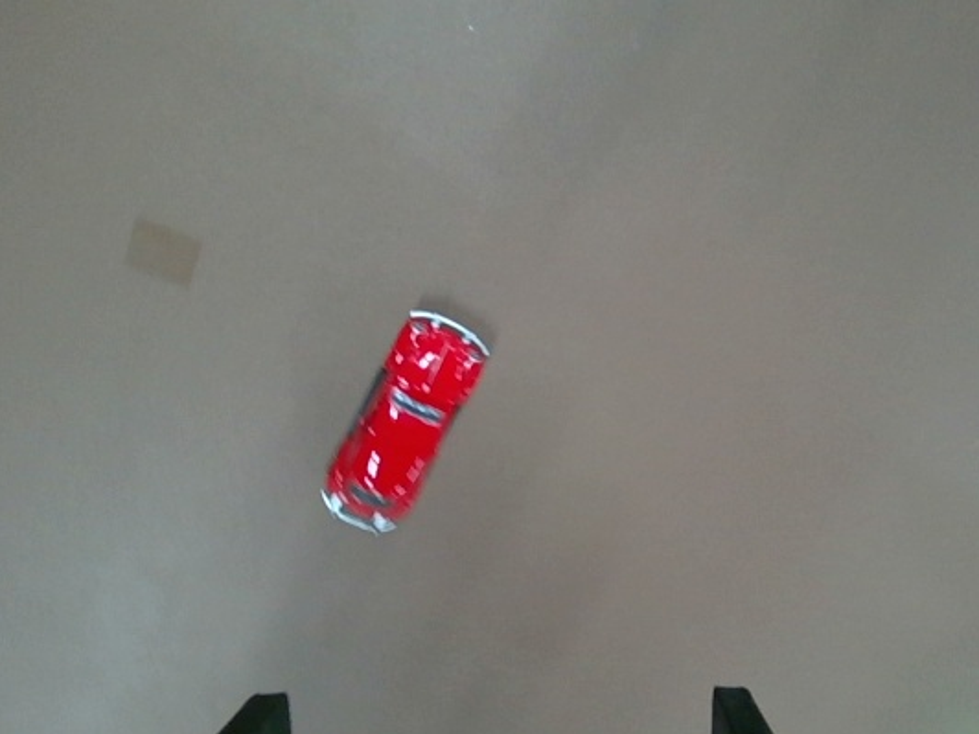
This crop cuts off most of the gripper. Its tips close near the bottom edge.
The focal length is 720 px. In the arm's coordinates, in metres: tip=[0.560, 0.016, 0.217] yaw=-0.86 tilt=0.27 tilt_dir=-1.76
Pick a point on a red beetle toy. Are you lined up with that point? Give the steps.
Red beetle toy: pixel (431, 370)
Going straight down, the gripper lands at: (457, 429)
Offset right in the picture ≈ -0.011 m
Offset up in the picture ≈ 0.037 m
Picture right, in the arm's axes = (cos(yaw), sin(yaw)) = (cos(-0.86), sin(-0.86)) = (0.652, -0.758)
Picture up, in the arm's axes = (-sin(yaw), cos(yaw)) = (0.758, 0.652)
Move = offset right · picture right + offset up · picture up = -0.011 · (0.652, -0.758) + 0.037 · (0.758, 0.652) = (0.021, 0.032) m
Target = tip + move = (0.560, 0.016) + (0.021, 0.032) = (0.581, 0.048) m
Distance to move = √(0.021² + 0.032²) = 0.038 m
Lined up (within 0.02 m)? 0.038 ≥ 0.02, so no
